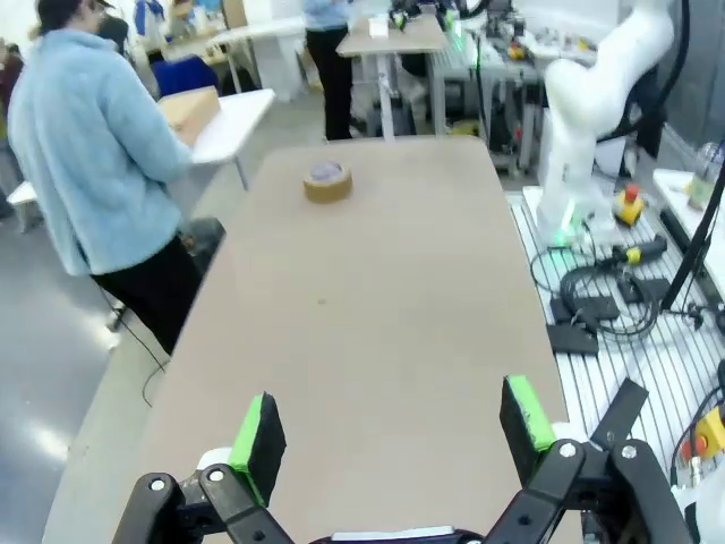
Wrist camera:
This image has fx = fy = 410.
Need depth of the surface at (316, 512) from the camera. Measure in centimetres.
43.4 cm.

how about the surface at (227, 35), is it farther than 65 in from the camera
Yes.

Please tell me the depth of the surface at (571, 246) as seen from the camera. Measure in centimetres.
91.3 cm.

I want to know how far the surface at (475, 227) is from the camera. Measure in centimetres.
77.6 cm.

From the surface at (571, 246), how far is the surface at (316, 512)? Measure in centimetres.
82.3 cm.

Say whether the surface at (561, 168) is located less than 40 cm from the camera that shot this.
No.

